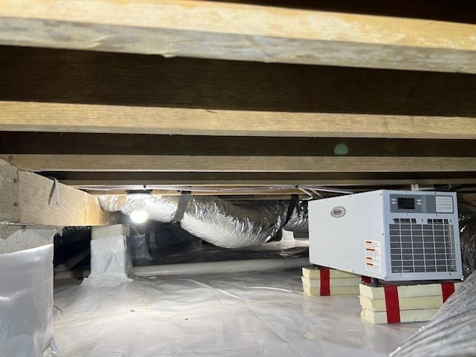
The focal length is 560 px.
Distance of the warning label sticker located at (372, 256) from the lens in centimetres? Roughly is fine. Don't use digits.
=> two hundred thirteen centimetres
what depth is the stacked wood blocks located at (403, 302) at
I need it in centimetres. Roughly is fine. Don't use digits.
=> two hundred fourteen centimetres
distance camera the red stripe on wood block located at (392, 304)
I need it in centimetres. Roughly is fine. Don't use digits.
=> two hundred thirteen centimetres
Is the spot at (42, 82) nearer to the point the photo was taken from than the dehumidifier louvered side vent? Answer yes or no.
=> yes
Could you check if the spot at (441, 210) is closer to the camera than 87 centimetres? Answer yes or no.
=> no
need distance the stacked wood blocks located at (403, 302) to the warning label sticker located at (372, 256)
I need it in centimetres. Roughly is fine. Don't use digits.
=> twenty-one centimetres
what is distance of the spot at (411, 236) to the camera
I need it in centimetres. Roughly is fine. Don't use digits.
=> two hundred ten centimetres
